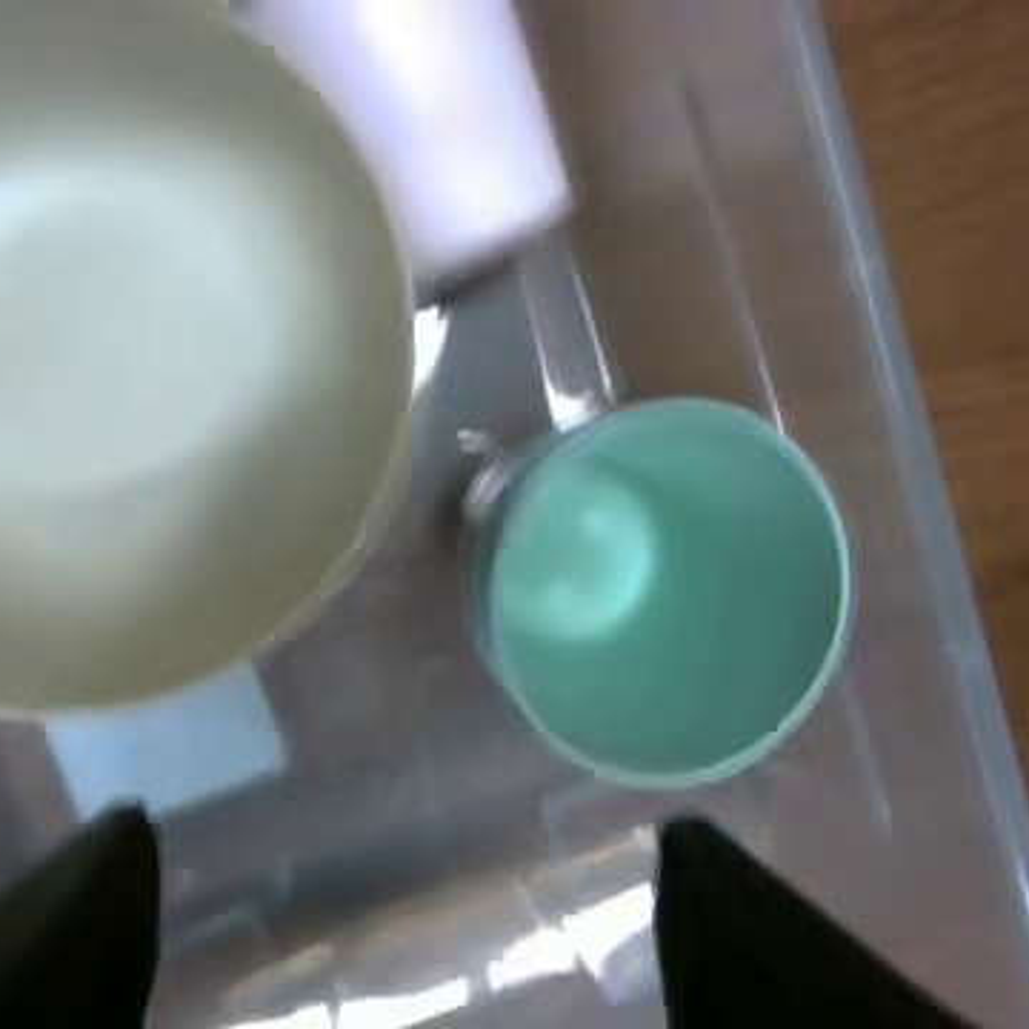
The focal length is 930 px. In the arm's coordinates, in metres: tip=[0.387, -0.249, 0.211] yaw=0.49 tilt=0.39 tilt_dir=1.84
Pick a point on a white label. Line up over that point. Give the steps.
White label: pixel (161, 758)
Going straight down, the gripper lands at: (354, 572)
Gap right in the picture: about -0.064 m
Gap up in the picture: about -0.063 m
Picture right, in the arm's axes = (cos(yaw), sin(yaw)) = (cos(0.49), sin(0.49)) = (0.882, 0.471)
Picture up, in the arm's axes = (-sin(yaw), cos(yaw)) = (-0.471, 0.882)
Move = gap right * picture right + gap up * picture up = -0.064 * (0.882, 0.471) + (-0.063) * (-0.471, 0.882) = (-0.027, -0.086) m
New position = tip + move = (0.387, -0.249) + (-0.027, -0.086) = (0.360, -0.335) m
Length of the move = sqrt((-0.027)^2 + (-0.086)^2) = 0.090 m
Lined up to begin with (within 0.02 m)? 0.090 >= 0.02, so no
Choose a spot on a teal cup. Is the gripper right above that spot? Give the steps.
Teal cup: pixel (670, 584)
Going straight down, the gripper lands at: (354, 572)
Gap right in the picture: about 0.090 m
Gap up in the picture: about 0.002 m
Picture right, in the arm's axes = (cos(yaw), sin(yaw)) = (cos(0.49), sin(0.49)) = (0.882, 0.471)
Picture up, in the arm's axes = (-sin(yaw), cos(yaw)) = (-0.471, 0.882)
Move = gap right * picture right + gap up * picture up = 0.090 * (0.882, 0.471) + 0.002 * (-0.471, 0.882) = (0.078, 0.044) m
New position = tip + move = (0.387, -0.249) + (0.078, 0.044) = (0.465, -0.205) m
Length of the move = sqrt(0.078^2 + 0.044^2) = 0.090 m
Lined up (within 0.02 m)? 0.090 >= 0.02, so no
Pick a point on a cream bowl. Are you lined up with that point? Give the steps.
Cream bowl: pixel (27, 341)
Going straight down, the gripper lands at: (354, 572)
Gap right in the picture: about -0.096 m
Gap up in the picture: about 0.071 m
Picture right, in the arm's axes = (cos(yaw), sin(yaw)) = (cos(0.49), sin(0.49)) = (0.882, 0.471)
Picture up, in the arm's axes = (-sin(yaw), cos(yaw)) = (-0.471, 0.882)
Move = gap right * picture right + gap up * picture up = -0.096 * (0.882, 0.471) + 0.071 * (-0.471, 0.882) = (-0.118, 0.017) m
New position = tip + move = (0.387, -0.249) + (-0.118, 0.017) = (0.269, -0.232) m
Length of the move = sqrt((-0.118)^2 + 0.017^2) = 0.119 m
Lined up (within 0.02 m)? 0.119 >= 0.02, so no
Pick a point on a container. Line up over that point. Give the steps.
Container: pixel (904, 401)
Going straight down, the gripper lands at: (354, 572)
Gap right in the picture: about 0.189 m
Gap up in the picture: about 0.059 m
Picture right, in the arm's axes = (cos(yaw), sin(yaw)) = (cos(0.49), sin(0.49)) = (0.882, 0.471)
Picture up, in the arm's axes = (-sin(yaw), cos(yaw)) = (-0.471, 0.882)
Move = gap right * picture right + gap up * picture up = 0.189 * (0.882, 0.471) + 0.059 * (-0.471, 0.882) = (0.139, 0.141) m
New position = tip + move = (0.387, -0.249) + (0.139, 0.141) = (0.526, -0.108) m
Length of the move = sqrt(0.139^2 + 0.141^2) = 0.198 m
Lined up to begin with (within 0.02 m)? 0.198 >= 0.02, so no
